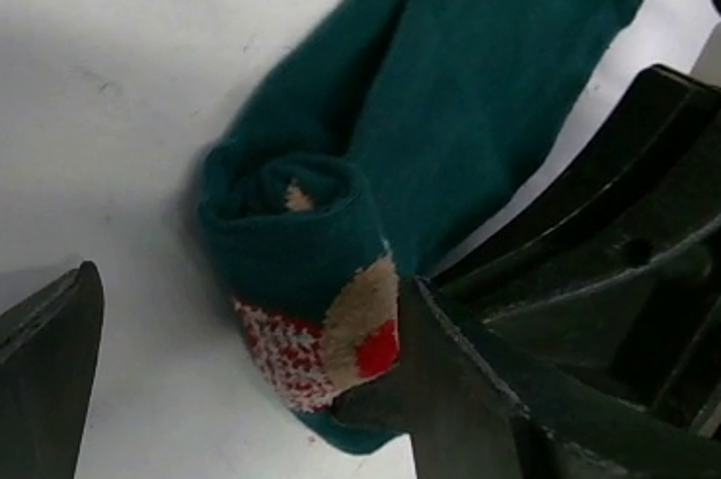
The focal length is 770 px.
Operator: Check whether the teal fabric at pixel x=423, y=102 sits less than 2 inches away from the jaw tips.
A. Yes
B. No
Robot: B. No
